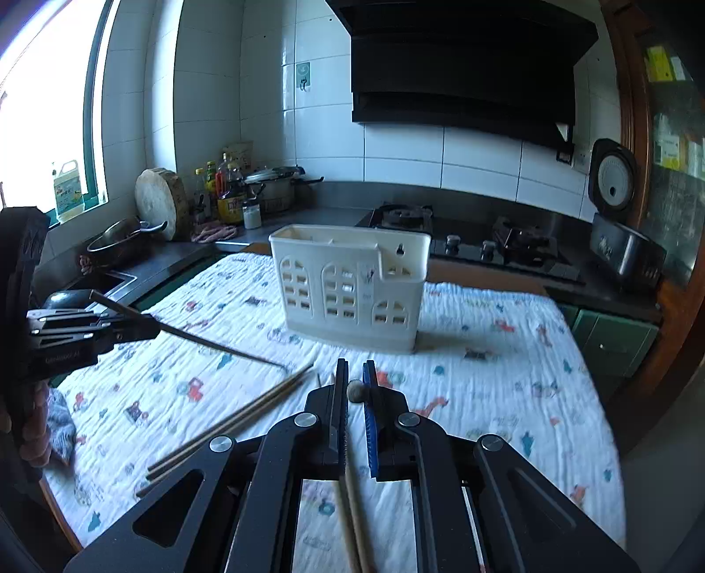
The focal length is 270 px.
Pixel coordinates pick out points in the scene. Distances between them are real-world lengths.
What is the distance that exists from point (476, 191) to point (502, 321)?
2.571ft

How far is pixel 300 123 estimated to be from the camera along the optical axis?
102.7 cm

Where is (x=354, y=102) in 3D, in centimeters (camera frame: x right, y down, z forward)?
(1.0, -78.2, 87.1)

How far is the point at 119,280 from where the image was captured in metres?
0.60

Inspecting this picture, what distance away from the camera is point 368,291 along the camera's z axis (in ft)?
1.02

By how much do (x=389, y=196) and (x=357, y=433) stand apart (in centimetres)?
101.4

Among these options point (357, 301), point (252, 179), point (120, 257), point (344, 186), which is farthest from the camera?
point (344, 186)

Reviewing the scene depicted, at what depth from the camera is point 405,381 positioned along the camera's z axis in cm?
30.6

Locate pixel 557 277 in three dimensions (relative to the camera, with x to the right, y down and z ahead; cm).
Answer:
(57.3, -6.2, 59.7)

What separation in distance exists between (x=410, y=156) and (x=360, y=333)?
923 mm

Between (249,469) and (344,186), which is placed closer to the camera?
(249,469)

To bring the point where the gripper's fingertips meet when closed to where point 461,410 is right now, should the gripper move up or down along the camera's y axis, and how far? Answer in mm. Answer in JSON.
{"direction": "down", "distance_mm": 84}

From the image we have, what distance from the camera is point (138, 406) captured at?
0.25 metres

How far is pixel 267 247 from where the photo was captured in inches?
28.36

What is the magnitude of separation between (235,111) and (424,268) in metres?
1.34

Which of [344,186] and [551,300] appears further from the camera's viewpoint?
[344,186]

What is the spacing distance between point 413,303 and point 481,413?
0.493 feet

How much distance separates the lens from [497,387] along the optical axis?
0.29 m

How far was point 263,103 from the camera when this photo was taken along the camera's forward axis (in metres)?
1.01

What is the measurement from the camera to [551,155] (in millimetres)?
757

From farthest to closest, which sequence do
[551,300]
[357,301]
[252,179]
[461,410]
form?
[252,179] > [551,300] > [357,301] > [461,410]

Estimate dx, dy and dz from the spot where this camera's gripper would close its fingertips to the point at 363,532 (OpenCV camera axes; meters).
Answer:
(0.009, 0.148, 0.027)

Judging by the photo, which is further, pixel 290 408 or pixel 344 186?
pixel 344 186

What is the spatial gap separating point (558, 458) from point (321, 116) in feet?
4.28

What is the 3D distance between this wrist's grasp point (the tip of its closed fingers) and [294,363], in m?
0.22

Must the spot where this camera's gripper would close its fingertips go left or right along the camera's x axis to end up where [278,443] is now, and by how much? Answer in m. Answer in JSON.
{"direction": "left", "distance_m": 0.021}

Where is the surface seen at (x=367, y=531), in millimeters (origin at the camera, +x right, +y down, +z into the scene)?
(13, 184, 158)
